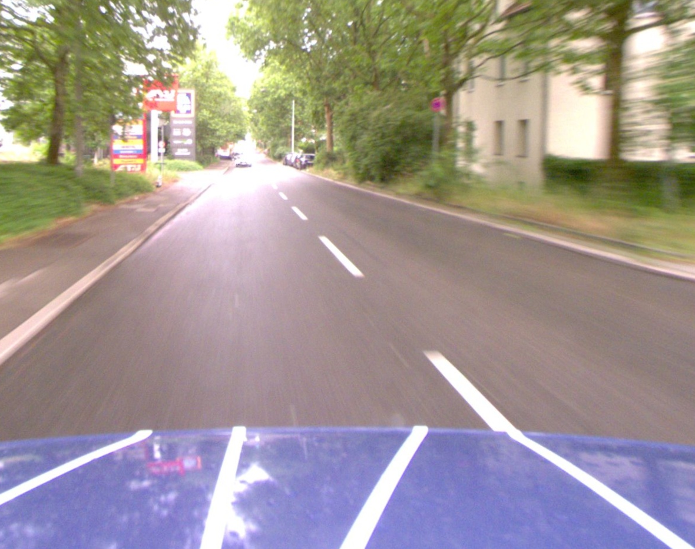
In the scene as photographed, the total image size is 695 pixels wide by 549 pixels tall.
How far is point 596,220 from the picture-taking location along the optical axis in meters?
10.3

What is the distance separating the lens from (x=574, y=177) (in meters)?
20.5

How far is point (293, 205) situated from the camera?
17.0 m

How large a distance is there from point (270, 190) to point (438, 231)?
43.9ft

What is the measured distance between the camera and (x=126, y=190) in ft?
54.3

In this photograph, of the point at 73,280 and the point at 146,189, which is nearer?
the point at 73,280

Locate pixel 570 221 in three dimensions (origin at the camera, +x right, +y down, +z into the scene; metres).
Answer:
(3.65, -0.99, 10.08)

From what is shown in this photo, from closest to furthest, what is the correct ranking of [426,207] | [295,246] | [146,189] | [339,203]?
1. [295,246]
2. [426,207]
3. [339,203]
4. [146,189]

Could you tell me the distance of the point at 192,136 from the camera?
46875 mm

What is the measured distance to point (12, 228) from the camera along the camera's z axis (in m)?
8.58

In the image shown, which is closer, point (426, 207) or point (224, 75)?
point (426, 207)

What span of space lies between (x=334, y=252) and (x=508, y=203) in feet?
15.4

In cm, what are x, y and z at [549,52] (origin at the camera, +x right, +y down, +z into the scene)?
(643, -722, 1794)

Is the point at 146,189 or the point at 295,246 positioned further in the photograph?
the point at 146,189

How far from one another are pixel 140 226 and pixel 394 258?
5.93m

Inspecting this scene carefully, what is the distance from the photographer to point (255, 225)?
1250 centimetres

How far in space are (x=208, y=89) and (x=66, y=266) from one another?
4903cm

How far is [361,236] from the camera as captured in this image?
10.9 metres

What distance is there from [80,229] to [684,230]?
1028 centimetres

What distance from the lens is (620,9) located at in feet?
32.2

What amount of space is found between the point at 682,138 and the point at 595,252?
1951 millimetres

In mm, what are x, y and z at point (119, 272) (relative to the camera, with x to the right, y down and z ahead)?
(-3303, 26, 7436)

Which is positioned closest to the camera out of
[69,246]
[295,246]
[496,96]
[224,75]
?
[69,246]
